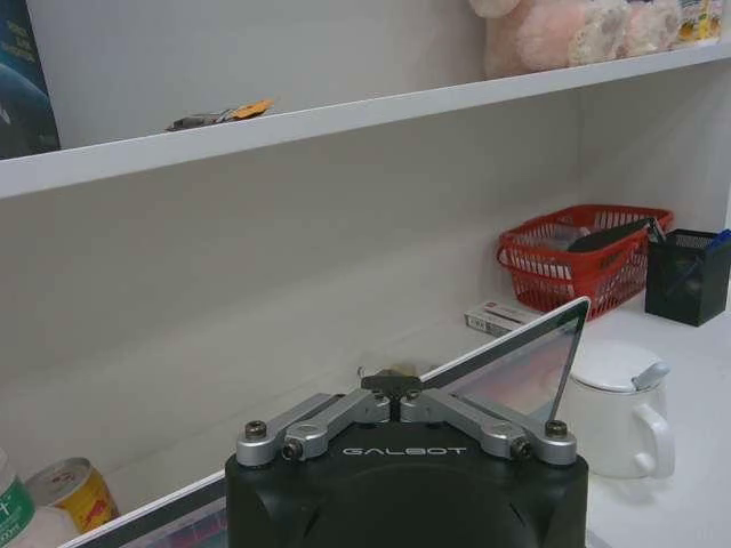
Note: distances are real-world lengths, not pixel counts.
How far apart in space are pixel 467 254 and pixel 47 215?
22.04 inches

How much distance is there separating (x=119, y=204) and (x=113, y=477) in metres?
0.306

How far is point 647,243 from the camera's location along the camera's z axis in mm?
648

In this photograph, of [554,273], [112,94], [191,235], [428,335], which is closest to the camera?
[112,94]

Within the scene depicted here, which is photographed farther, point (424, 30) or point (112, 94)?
point (424, 30)

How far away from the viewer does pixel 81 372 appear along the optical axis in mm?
481

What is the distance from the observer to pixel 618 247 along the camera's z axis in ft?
2.016

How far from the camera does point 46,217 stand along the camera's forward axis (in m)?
0.435

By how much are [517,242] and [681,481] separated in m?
0.385

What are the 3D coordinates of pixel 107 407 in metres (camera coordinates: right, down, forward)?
(-0.289, 0.142, 0.503)

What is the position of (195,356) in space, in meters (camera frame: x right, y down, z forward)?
(-0.204, 0.092, 0.540)

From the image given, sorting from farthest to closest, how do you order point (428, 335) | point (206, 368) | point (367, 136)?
1. point (428, 335)
2. point (367, 136)
3. point (206, 368)

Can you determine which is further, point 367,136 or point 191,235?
point 367,136

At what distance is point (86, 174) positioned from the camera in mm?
243

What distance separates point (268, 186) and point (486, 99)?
0.897 ft

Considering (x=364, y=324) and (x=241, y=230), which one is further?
(x=364, y=324)

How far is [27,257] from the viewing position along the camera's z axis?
43.4 cm

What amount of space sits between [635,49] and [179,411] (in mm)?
690

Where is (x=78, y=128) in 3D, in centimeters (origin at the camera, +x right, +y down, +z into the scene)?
(-27.7, -14.7, 43.1)

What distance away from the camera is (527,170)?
0.757 metres

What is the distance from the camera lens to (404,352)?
2.175 ft

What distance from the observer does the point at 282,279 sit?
0.574 meters

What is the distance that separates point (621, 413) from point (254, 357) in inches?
16.27
